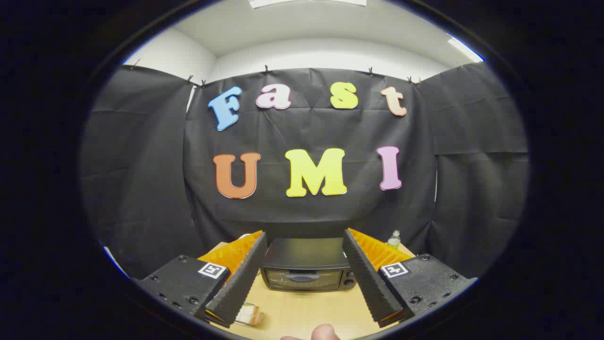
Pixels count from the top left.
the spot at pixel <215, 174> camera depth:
84.2 centimeters.
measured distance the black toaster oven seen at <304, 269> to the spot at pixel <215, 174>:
81.0 centimeters.
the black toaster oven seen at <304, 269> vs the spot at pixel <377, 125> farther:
The spot at pixel <377, 125>.
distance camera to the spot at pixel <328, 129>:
87.9 centimeters.
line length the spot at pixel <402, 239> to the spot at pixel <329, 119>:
106.6 centimeters.
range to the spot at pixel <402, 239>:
81.0 centimeters.
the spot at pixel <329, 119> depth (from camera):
87.9 centimeters.
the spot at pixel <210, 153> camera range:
84.1 centimeters.
